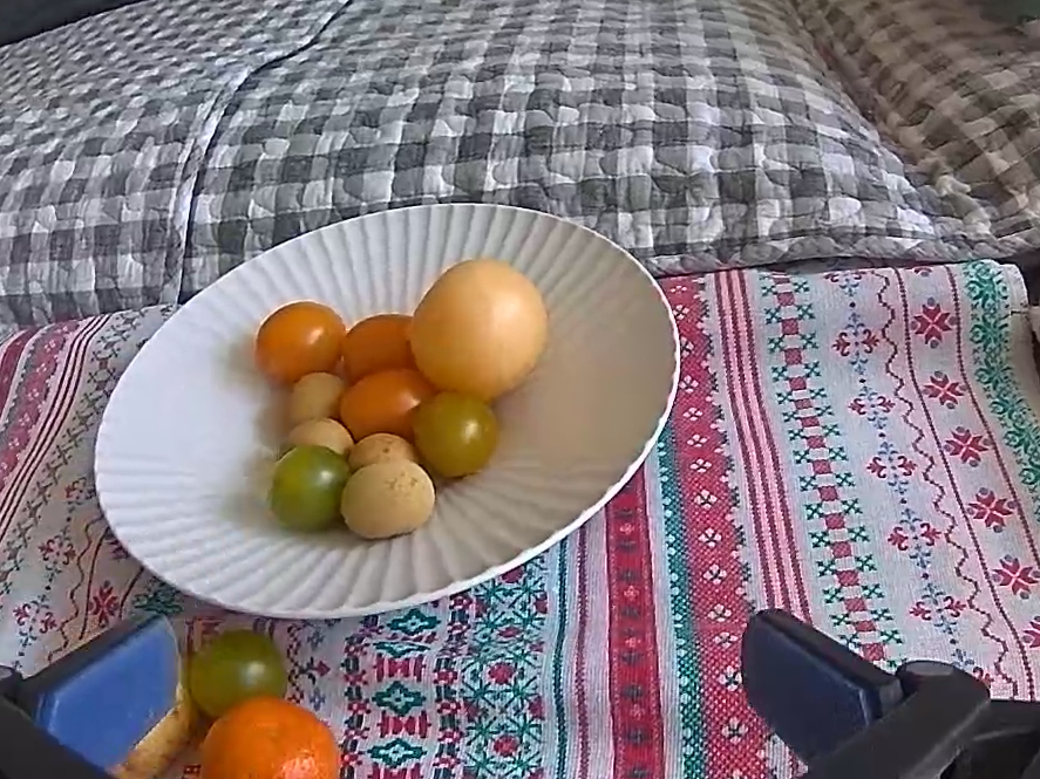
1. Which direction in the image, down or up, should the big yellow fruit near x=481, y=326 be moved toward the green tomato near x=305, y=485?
down
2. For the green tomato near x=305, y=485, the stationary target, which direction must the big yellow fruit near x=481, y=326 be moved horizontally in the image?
left
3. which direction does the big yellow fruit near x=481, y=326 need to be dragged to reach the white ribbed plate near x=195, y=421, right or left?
left
